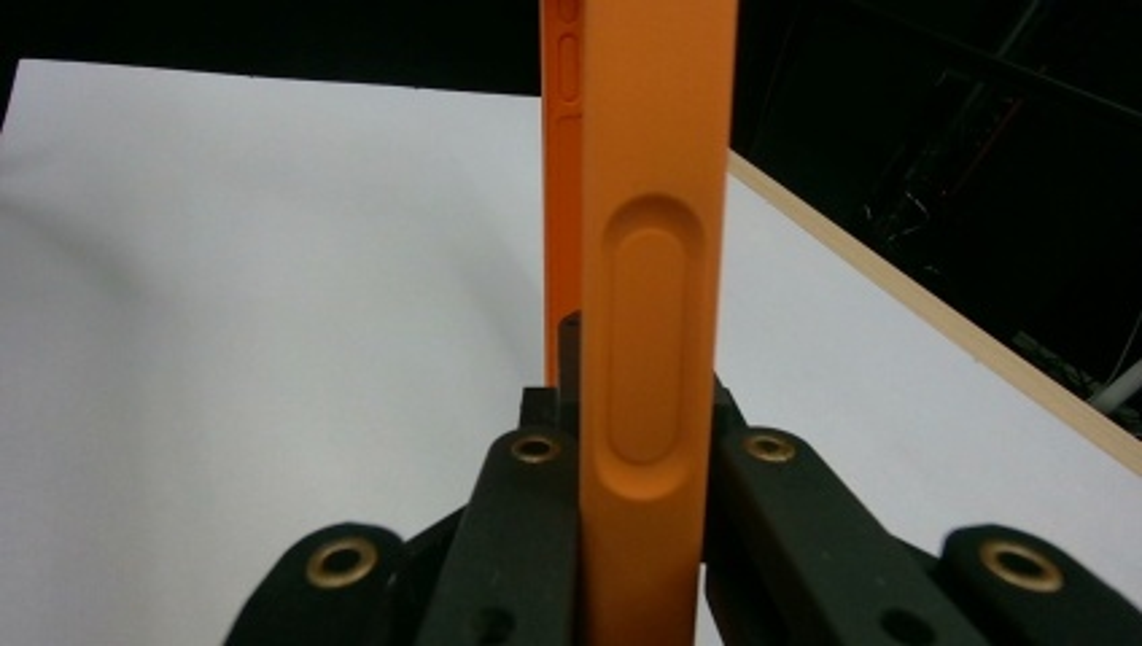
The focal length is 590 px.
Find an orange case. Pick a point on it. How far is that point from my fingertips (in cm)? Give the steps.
Where the fingertips would meet: pixel (616, 356), depth ≈ 11.2 cm
Orange case: pixel (655, 41), depth ≈ 5.0 cm
Forward = object depth - fingertip depth = 5.0 - 11.2 = -6.2 cm
Right of the fingertips ≈ -0.1 cm
Down from the fingertips ≈ -3.1 cm
Total distance = √(forward² + right² + down²) = √((-6.2)² + (-0.1)² + (-3.1)²) = 6.9 cm
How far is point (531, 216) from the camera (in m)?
0.377
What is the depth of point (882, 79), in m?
1.327
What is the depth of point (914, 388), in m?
0.334
